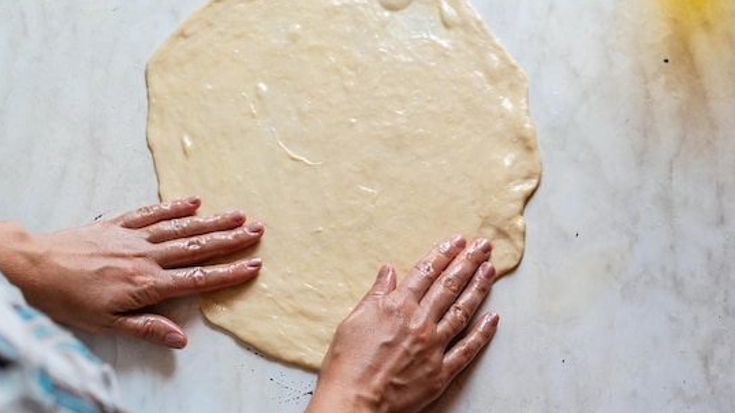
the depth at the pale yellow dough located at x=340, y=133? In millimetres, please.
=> 1022 millimetres.
